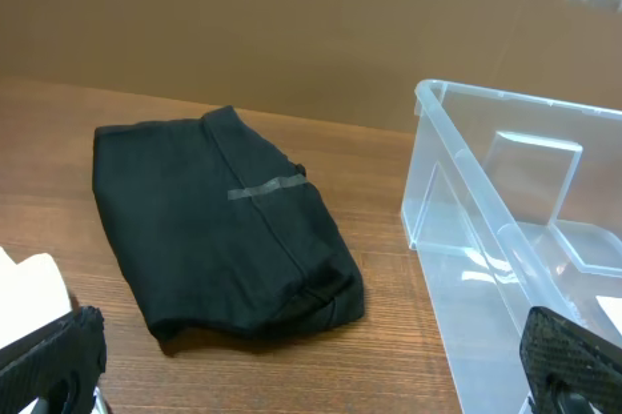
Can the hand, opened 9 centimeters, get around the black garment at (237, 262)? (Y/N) N
